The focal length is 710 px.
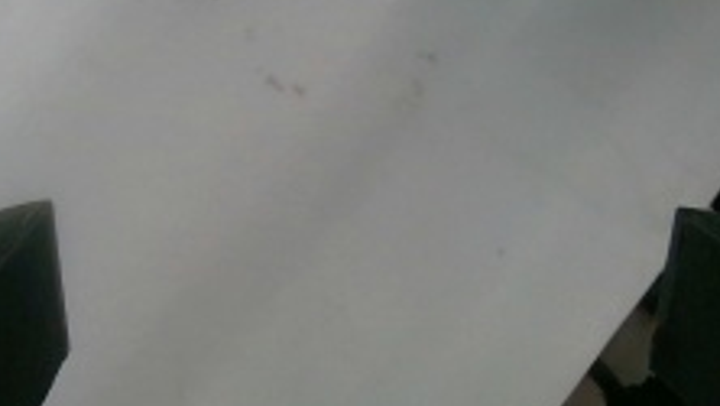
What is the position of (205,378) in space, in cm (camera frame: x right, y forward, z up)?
(-5.9, 26.2, -6.6)

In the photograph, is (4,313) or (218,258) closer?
(4,313)

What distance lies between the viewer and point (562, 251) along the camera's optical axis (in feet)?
0.925

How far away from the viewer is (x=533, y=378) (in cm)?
27.9

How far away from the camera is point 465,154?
278 millimetres

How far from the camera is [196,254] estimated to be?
0.263 metres

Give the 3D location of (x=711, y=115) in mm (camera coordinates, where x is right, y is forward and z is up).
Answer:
(137, 291, 35)

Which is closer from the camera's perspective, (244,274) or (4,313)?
(4,313)

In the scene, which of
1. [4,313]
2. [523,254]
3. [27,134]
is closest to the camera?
[4,313]

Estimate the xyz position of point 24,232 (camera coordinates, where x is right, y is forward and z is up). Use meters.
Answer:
(-0.041, 0.083, -0.004)

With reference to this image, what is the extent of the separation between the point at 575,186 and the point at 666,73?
2.30 inches

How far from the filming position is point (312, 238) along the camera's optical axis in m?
0.269

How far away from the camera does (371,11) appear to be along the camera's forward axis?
0.275m

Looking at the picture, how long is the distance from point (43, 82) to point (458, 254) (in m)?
0.172

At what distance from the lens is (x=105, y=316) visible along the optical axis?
0.846 feet

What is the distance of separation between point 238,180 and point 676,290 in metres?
0.193

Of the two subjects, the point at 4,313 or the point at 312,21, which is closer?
the point at 4,313

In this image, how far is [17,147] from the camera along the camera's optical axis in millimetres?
255

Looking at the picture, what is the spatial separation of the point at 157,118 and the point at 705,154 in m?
0.214

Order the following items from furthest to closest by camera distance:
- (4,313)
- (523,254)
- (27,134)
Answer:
(523,254) > (27,134) > (4,313)

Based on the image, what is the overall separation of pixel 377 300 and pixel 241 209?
0.062 meters

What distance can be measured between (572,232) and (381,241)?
75 millimetres

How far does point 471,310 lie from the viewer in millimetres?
277
